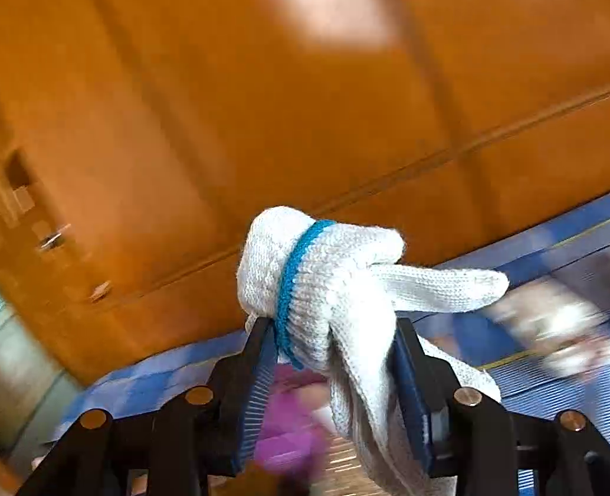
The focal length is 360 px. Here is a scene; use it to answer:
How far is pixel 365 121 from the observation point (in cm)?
48.2

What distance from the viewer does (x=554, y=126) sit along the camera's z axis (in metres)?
0.423

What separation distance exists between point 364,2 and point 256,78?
0.186 metres

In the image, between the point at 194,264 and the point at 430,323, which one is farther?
the point at 194,264

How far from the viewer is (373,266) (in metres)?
0.119

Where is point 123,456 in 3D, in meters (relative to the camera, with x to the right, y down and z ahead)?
(-0.043, 0.049, 0.067)

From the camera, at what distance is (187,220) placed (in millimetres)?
619

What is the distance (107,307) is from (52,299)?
3.115ft

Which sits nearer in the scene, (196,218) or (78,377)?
(196,218)

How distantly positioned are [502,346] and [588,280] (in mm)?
140

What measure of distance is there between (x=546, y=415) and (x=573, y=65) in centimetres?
47.0

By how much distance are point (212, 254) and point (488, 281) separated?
585 millimetres

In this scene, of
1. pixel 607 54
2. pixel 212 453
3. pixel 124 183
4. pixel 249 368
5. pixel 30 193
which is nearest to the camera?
pixel 212 453

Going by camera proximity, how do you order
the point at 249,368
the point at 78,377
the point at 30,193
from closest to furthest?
the point at 249,368 < the point at 30,193 < the point at 78,377

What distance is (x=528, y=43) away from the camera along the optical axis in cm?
37.4

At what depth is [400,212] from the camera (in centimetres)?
54.0

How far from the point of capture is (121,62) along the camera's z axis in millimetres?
488

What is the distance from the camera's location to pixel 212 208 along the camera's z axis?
0.598 meters

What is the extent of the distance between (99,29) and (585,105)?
79.6 centimetres

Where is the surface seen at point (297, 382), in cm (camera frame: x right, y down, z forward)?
(-0.8, 11.9, 30.7)

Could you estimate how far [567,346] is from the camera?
0.924ft

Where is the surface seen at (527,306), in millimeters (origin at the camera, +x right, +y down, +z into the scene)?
(241, 67, 339)

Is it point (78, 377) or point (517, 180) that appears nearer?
point (517, 180)
